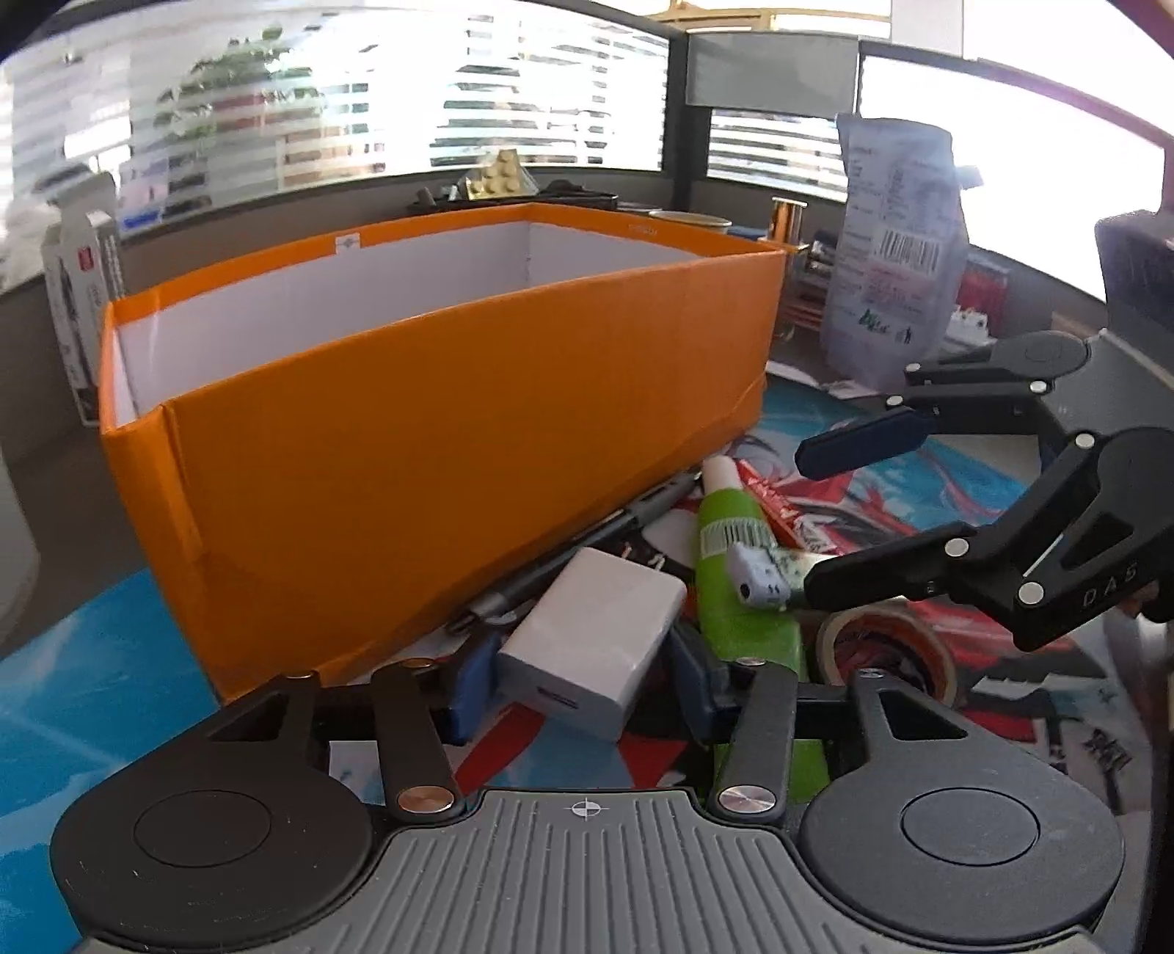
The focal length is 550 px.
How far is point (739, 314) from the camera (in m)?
0.227
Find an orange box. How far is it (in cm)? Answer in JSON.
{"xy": [348, 428], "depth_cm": 11.6}
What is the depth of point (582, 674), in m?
0.131
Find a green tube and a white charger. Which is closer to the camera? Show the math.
Green tube: pixel (735, 630), depth: about 16.1 cm
White charger: pixel (577, 660), depth: about 13.4 cm
Depths: 13.4 < 16.1
Closer: white charger
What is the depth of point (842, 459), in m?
0.198
